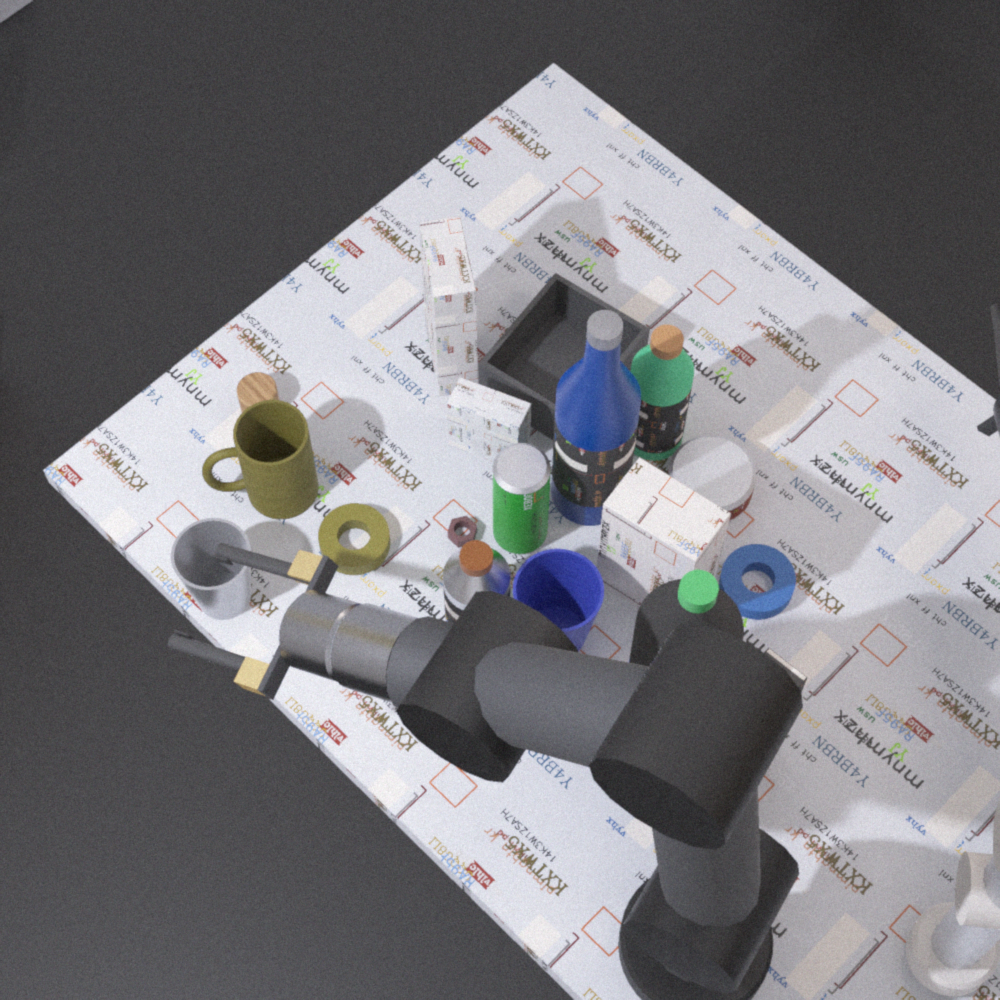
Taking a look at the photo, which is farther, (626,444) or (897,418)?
(897,418)

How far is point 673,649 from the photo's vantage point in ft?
3.937

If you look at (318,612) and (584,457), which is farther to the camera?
(584,457)

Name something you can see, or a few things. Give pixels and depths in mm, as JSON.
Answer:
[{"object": "box", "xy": [656, 533], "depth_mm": 1610}]

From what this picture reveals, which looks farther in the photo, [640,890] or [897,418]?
[897,418]

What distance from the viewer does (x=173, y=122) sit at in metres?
2.952

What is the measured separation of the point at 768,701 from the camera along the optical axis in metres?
1.174

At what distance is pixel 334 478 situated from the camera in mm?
1820

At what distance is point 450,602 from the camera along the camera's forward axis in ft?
5.487

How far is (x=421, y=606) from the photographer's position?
175.7 cm

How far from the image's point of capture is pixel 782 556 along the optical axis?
69.30 inches

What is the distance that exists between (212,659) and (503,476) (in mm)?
318

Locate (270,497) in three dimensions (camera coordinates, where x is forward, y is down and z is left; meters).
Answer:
(1.758, -0.002, 0.218)

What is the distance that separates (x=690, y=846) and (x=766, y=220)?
1.753 m

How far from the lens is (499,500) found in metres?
1.697

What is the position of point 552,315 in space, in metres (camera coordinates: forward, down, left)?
(1.904, -0.190, -0.054)

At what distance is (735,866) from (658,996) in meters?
0.287

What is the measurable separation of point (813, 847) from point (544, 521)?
38.6 centimetres
